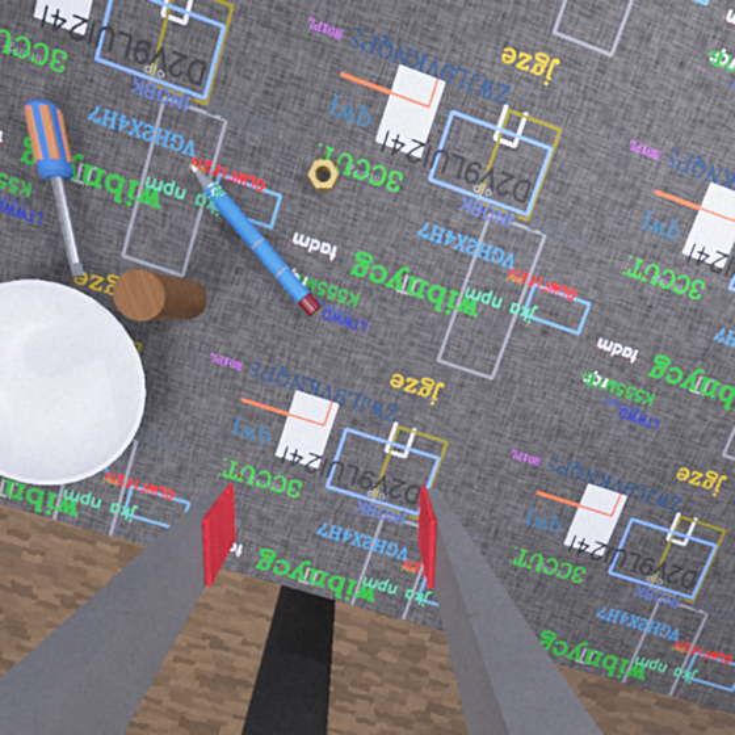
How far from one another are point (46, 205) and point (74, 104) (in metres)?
0.077

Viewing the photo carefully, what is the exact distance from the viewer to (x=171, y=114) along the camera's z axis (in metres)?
0.322

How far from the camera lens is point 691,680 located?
396 mm

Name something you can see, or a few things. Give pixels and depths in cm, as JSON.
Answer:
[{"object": "marker", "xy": [257, 243], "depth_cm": 32.4}, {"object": "cylinder", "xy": [158, 297], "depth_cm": 26.4}, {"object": "bowl", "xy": [63, 383], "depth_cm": 34.1}, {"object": "nut", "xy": [320, 167], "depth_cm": 32.4}, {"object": "screwdriver", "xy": [55, 167], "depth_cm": 30.6}]

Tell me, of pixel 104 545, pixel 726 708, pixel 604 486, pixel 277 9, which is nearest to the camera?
pixel 277 9

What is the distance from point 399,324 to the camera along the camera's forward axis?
347 millimetres

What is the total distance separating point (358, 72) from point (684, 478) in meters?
0.422

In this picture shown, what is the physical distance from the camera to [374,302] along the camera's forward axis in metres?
0.344

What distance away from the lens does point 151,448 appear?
13.92 inches

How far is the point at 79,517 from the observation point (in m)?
0.359

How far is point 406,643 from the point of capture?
1.296 meters

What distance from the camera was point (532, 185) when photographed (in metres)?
0.337

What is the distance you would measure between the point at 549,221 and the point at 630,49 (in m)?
0.137

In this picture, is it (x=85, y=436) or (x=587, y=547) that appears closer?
(x=85, y=436)

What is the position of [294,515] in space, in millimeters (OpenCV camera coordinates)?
(-61, 124, 364)

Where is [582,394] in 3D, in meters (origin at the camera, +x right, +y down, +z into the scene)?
(0.177, 0.022, 0.359)

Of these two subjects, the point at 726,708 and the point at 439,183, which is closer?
the point at 439,183

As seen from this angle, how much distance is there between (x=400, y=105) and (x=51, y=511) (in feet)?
1.400
